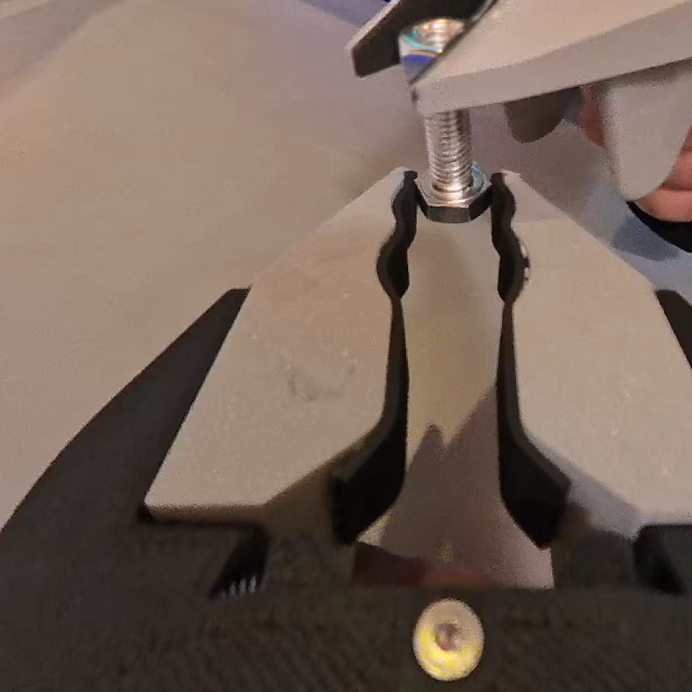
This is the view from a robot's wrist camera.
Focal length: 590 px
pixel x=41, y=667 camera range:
6.4 centimetres
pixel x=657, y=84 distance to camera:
10.6 centimetres
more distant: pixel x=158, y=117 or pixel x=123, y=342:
pixel x=158, y=117
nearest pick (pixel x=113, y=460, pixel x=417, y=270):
pixel x=113, y=460
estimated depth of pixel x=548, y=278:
9.2 centimetres
